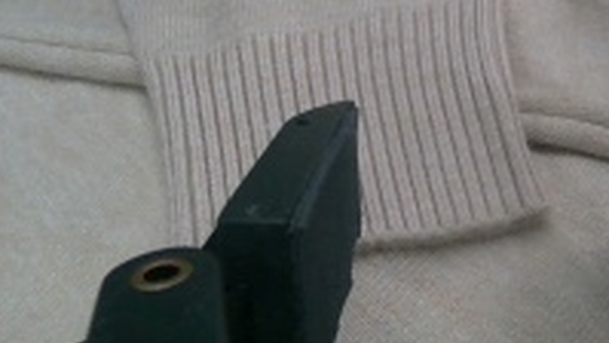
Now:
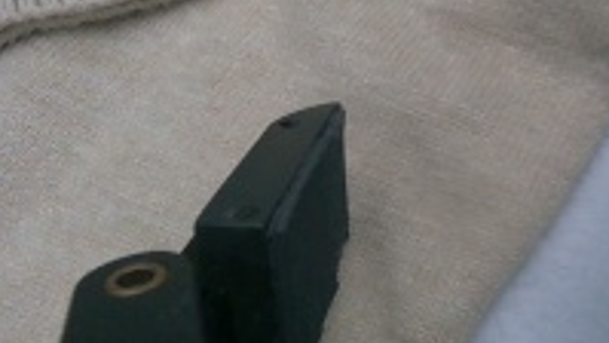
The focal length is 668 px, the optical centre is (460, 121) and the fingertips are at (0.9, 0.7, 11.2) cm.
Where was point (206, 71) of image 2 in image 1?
[526, 320]
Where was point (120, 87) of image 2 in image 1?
[441, 315]
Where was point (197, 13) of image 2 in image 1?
[515, 250]
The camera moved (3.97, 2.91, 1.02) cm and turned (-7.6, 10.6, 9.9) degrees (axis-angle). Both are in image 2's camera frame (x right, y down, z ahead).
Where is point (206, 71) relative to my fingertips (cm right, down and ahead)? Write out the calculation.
Same point in image 1: (526, 320)
Lens distortion: small
With the camera's turn undone = (526, 320) rotated by (7.6, -10.6, -9.9) degrees = (427, 223)
Parallax in x = 427 - 206 = 221 px
Pixels from centre = 427 - 460 = -33 px
Depth = (focal length · move right - pixels from centre · move ahead) / parallax = (668 · 3.97 - (-33) · 1.02) / 221 = (2651.96 - (-33.66)) / 221 = 2685.62 / 221 = 12.2 cm
Right of the camera = (x - centre x) · depth / focal length = (206 - 460) · 12.2 / 668 = -4.6 cm
Down from the camera = (y - centre y) · depth / focal length = (71 - 121) · 12.2 / 668 = -0.9 cm
From the fingertips = (right, down, depth) - fingertips = (-4.6, -0.9, 12.2) - (0.9, 0.7, 11.2) = (-5.5, -1.6, 1.0) cm
If I closed now, would that point be between the fingertips? no
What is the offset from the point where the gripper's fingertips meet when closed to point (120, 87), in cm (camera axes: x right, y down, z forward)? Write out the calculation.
Same point in image 1: (441, 315)
Lens distortion: small
With the camera's turn undone = (441, 315) rotated by (7.6, -10.6, -9.9) degrees = (344, 236)
Parallax in x = 344 - 120 = 224 px
Pixels from centre = 344 - 460 = -116 px
Depth = (focal length · move right - pixels from centre · move ahead) / parallax = (668 · 3.97 - (-116) · 1.02) / 224 = (2651.96 - (-118.32)) / 224 = 2770.28 / 224 = 12.4 cm
Right of the camera = (x - centre x) · depth / focal length = (120 - 460) · 12.4 / 668 = -6.3 cm
Down from the camera = (y - centre y) · depth / focal length = (87 - 121) · 12.4 / 668 = -0.6 cm
From the fingertips = (right, down, depth) - fingertips = (-6.3, -0.6, 12.4) - (0.9, 0.7, 11.2) = (-7.2, -1.3, 1.2) cm
If I closed now, would that point be between the fingertips? no
